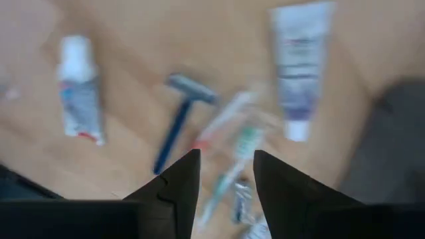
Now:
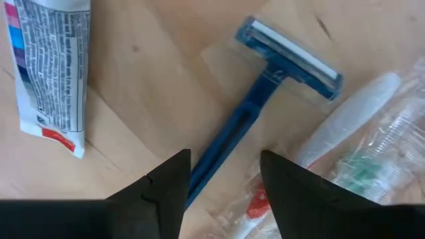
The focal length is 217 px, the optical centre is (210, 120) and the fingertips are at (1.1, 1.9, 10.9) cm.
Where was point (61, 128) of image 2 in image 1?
[88, 131]
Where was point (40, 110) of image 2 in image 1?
[77, 123]
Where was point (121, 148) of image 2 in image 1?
[123, 137]
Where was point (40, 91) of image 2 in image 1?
[77, 114]
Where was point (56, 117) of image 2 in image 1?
[85, 126]
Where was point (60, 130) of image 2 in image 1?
[87, 132]
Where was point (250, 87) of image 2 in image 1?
[180, 105]
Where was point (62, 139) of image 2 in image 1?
[89, 135]
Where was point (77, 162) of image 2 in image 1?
[99, 148]
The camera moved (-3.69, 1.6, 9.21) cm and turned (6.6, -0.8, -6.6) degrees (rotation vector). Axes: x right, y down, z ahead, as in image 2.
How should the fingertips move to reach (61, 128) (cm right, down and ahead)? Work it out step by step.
In image 1: (88, 131)
Lens distortion: small
Without the rotation = (88, 131) rotated by (-6.6, 0.8, 6.6) degrees = (89, 142)
Parallax in x = 89 - 61 = 28 px
Pixels from centre = 89 - 210 = -121 px
Depth = (focal length · move right - pixels from centre · move ahead) / parallax = (217 · (-3.69) - (-121) · 9.21) / 28 = (-800.73 - (-1114.41)) / 28 = 313.68 / 28 = 11.2 cm
Right of the camera = (x - centre x) · depth / focal length = (61 - 210) · 11.2 / 217 = -7.7 cm
Down from the camera = (y - centre y) · depth / focal length = (128 - 120) · 11.2 / 217 = 0.4 cm
From the fingertips = (right, down, depth) - fingertips = (-7.7, 0.4, 11.2) - (1.1, 1.9, 10.9) = (-8.8, -1.5, 0.3) cm
Between the fingers? no
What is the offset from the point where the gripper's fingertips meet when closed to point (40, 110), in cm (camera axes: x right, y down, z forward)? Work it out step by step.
In image 1: (77, 123)
Lens distortion: small
Without the rotation = (77, 123) rotated by (-6.6, 0.8, 6.6) degrees = (80, 133)
Parallax in x = 80 - 40 = 40 px
Pixels from centre = 80 - 210 = -130 px
Depth = (focal length · move right - pixels from centre · move ahead) / parallax = (217 · (-3.69) - (-130) · 9.21) / 40 = (-800.73 - (-1197.3)) / 40 = 396.57 / 40 = 9.9 cm
Right of the camera = (x - centre x) · depth / focal length = (40 - 210) · 9.9 / 217 = -7.8 cm
Down from the camera = (y - centre y) · depth / focal length = (110 - 120) · 9.9 / 217 = -0.5 cm
From the fingertips = (right, down, depth) - fingertips = (-7.8, -0.5, 9.9) - (1.1, 1.9, 10.9) = (-8.9, -2.4, -1.0) cm
Between the fingers? no
